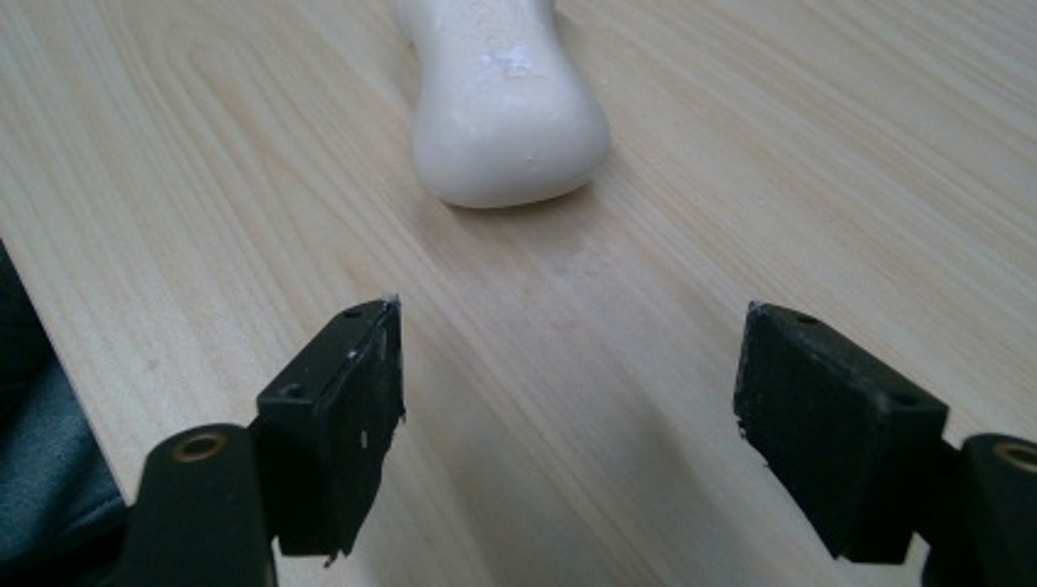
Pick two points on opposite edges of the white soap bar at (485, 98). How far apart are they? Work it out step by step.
True size ≈ 4.4 cm
Edge pixels: (415, 107), (585, 87)
Apparent size = √((585 − 415)² + (107 − 87)²) = 171 px
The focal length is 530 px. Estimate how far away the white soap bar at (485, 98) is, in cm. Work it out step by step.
Depth = focal length × true size ÷ apparent size = 530 × 4.4 ÷ 171 = 13.6 cm
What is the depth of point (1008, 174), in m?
0.15
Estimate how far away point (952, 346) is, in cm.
13.2
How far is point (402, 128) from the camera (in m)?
0.16
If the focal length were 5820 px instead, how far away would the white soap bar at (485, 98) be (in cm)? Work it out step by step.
Depth = focal length × true size ÷ apparent size = 5820 × 4.4 ÷ 171 = 149.8 cm
